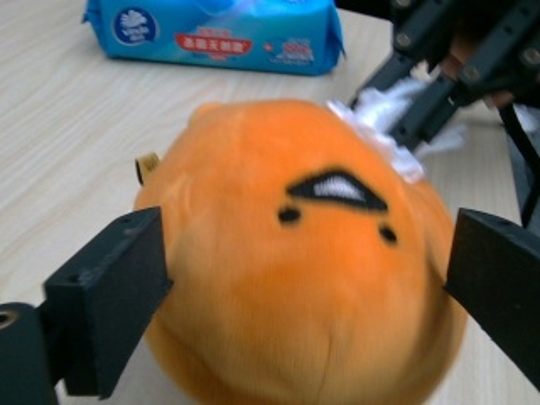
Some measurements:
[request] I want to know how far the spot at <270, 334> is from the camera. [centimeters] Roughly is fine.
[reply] 8 centimeters
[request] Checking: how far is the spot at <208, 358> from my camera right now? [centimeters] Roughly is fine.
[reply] 9 centimeters
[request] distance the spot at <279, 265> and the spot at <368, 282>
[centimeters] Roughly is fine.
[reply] 3 centimeters
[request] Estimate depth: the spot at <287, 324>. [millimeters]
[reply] 83 millimeters
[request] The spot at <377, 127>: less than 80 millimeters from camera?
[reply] no
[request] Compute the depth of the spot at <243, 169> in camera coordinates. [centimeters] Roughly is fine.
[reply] 12 centimeters
